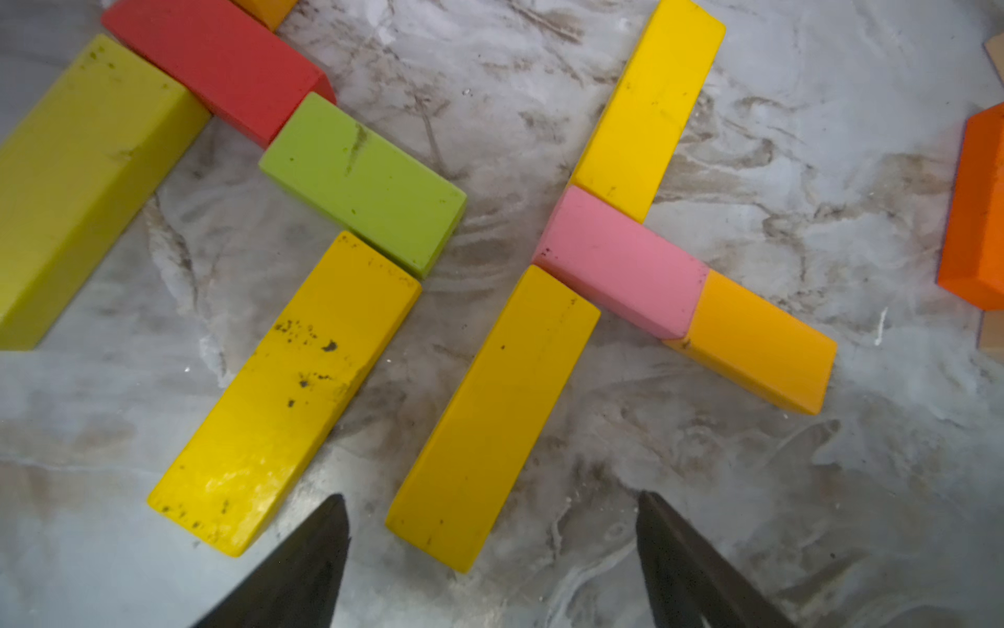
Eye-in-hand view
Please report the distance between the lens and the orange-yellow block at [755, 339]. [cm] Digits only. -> 13.1
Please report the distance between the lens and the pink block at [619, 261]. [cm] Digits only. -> 12.5
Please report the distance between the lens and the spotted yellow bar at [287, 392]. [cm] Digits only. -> 10.5
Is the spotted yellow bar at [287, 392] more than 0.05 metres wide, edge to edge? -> no
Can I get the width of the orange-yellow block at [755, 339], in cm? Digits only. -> 3.1
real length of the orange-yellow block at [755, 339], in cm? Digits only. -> 5.9
